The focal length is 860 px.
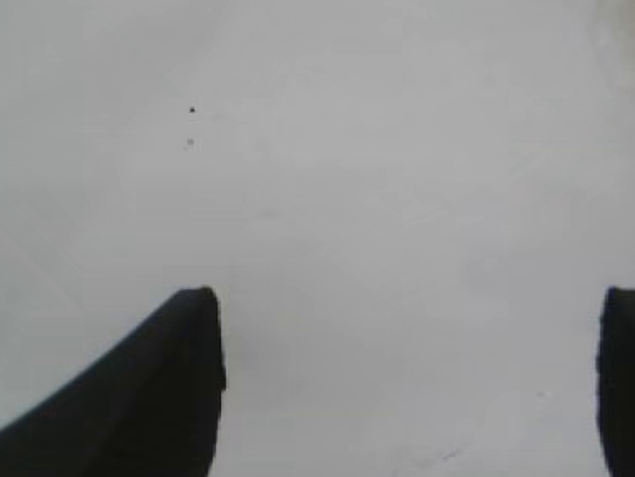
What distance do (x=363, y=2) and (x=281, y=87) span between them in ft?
0.241

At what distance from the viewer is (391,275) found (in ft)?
1.257

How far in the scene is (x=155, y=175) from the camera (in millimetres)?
420

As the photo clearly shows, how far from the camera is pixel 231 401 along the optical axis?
363 mm

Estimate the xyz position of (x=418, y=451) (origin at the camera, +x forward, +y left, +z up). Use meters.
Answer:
(0.346, -0.040, -0.083)

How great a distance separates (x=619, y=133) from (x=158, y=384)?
0.359 m

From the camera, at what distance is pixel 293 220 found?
1.318ft

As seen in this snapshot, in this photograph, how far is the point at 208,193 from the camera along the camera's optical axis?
1.355 ft

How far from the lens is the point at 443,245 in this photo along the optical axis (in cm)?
38.8

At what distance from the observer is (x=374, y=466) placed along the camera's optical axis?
345mm

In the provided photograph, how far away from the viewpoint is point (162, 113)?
43.9 centimetres

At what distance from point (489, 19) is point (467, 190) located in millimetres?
113

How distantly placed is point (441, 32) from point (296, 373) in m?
0.202

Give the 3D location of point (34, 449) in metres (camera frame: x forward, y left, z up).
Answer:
(0.085, 0.026, -0.019)

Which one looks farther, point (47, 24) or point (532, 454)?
point (47, 24)

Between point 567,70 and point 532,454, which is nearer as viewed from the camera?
point 532,454

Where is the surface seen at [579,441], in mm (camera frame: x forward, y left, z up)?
(341, -104, -80)

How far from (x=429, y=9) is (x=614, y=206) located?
0.153 meters

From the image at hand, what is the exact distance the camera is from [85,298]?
392 millimetres

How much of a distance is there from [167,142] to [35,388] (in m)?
0.127
